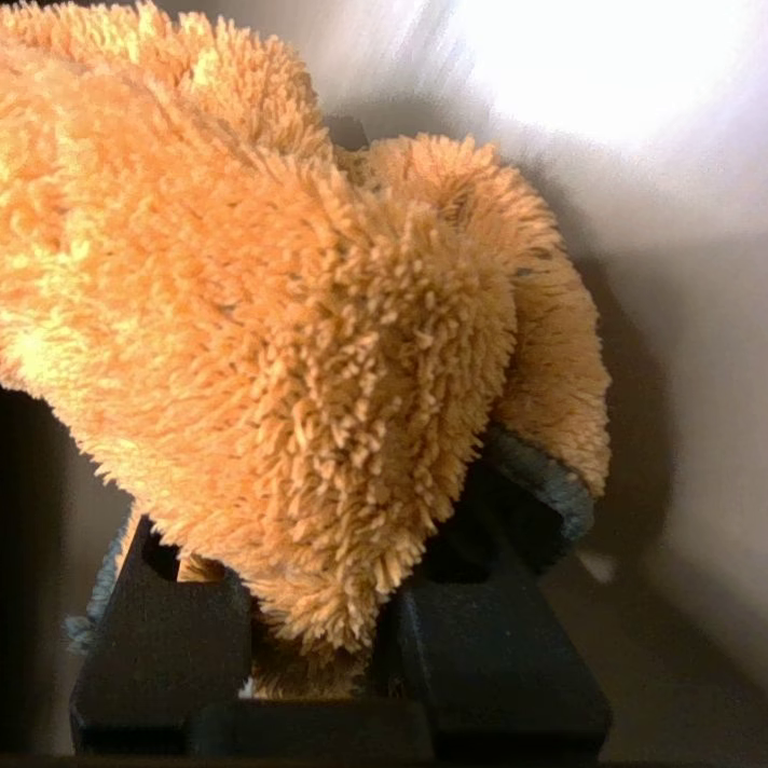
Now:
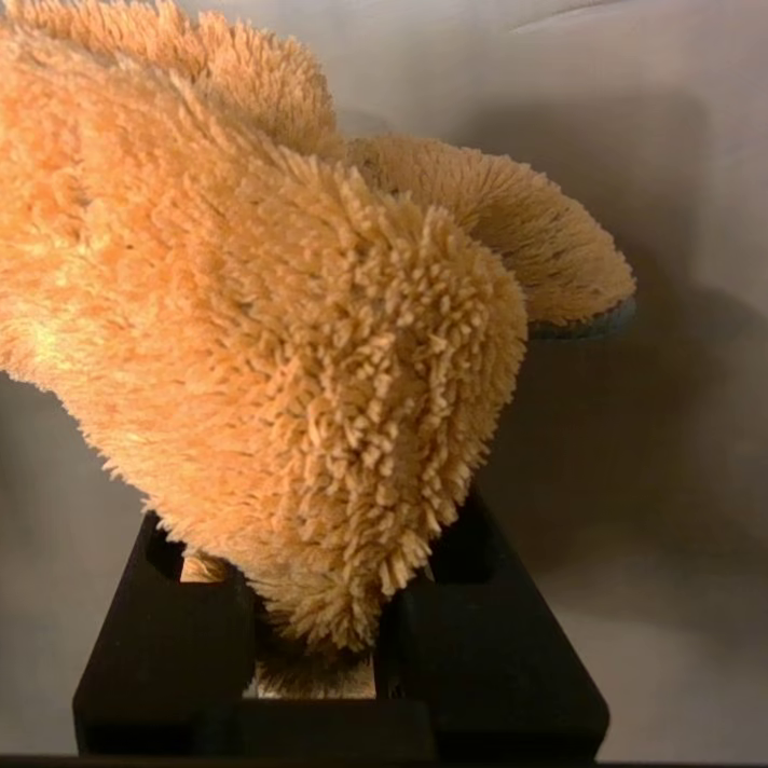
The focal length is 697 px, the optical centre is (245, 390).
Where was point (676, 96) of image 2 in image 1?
out of view
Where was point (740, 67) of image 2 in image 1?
out of view
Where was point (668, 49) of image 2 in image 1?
out of view
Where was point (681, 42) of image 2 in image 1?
out of view
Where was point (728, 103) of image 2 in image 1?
out of view
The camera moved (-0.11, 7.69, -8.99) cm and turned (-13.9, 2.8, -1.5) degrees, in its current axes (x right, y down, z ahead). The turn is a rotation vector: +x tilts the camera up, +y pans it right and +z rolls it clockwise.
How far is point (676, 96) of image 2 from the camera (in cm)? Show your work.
Same point in image 1: out of view, so can't triangulate
Depth ~ 12.9 cm
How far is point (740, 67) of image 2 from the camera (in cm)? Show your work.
Same point in image 1: out of view, so can't triangulate
Depth ~ 12.2 cm
